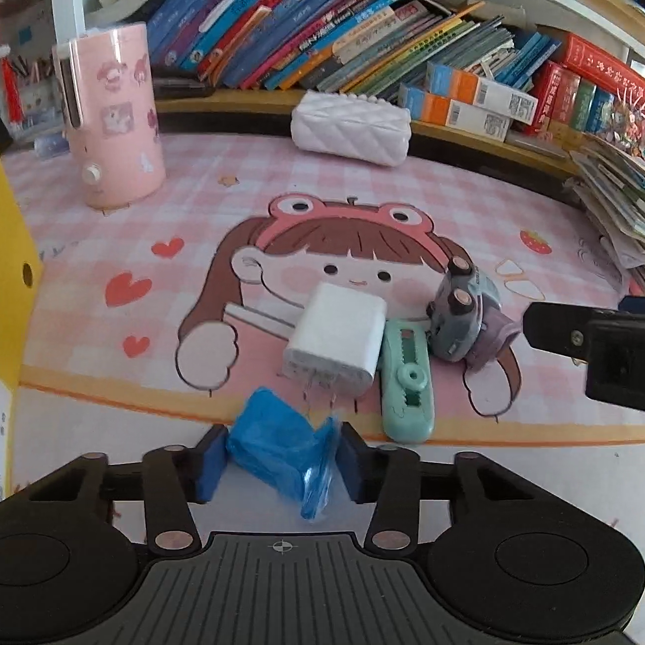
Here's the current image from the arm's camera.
(1) After rotating the image 360 degrees, does the pink humidifier appear to the left of the white quilted purse?
Solution: Yes
(2) Viewing this photo the right way up, on which side of the grey-blue toy car does the white quilted purse appear: left or right?
Solution: Left
(3) Turn this picture through a half turn: is the grey-blue toy car then on the right or left of it?
Solution: Left
(4) If someone viewed this photo upside down, would the white charger look higher than the white quilted purse to them?
Solution: Yes
(5) When the white charger and the pink humidifier are slid together sideways, which edge of the pink humidifier makes contact, left or right?
Solution: Right
(6) To focus on the white quilted purse instead of the grey-blue toy car, should a photographer set the lens nearer or farther?
Solution: Farther
